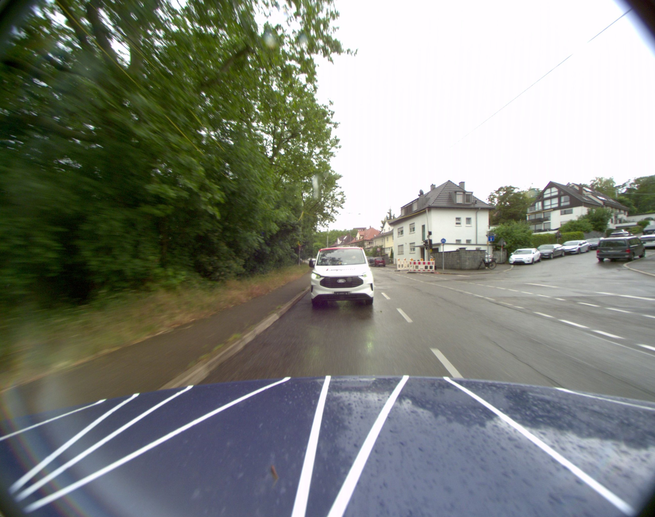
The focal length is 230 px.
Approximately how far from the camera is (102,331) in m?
4.01

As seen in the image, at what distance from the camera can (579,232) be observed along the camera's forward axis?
1326 inches

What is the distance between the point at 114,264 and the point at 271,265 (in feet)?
35.6

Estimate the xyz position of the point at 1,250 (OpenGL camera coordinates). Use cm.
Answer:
(-549, 18, -385)

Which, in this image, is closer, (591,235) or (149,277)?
(149,277)

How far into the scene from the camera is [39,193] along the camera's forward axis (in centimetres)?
397

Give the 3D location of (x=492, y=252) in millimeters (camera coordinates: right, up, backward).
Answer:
(18909, 999, -26503)

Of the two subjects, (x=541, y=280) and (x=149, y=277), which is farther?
(x=541, y=280)

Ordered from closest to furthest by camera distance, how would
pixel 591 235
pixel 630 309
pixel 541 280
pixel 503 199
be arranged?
pixel 630 309
pixel 541 280
pixel 591 235
pixel 503 199

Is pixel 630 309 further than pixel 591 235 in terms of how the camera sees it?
No

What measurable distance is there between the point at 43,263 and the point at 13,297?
76 cm

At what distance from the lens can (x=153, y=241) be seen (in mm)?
6299

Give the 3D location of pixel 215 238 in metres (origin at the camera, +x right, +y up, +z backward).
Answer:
(-3.80, 0.74, -7.69)

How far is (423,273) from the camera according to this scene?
20.9 metres

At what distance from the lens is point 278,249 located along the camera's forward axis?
12231 millimetres

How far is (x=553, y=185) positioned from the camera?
52812 millimetres

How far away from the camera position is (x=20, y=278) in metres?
4.24

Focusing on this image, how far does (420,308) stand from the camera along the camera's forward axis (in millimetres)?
7149

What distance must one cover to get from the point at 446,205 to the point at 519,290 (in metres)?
22.1

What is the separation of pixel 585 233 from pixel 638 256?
63.8ft

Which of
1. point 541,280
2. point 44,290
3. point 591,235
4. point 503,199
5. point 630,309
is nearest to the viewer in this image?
point 44,290

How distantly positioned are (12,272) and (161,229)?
8.90 ft

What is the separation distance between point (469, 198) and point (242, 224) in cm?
3078
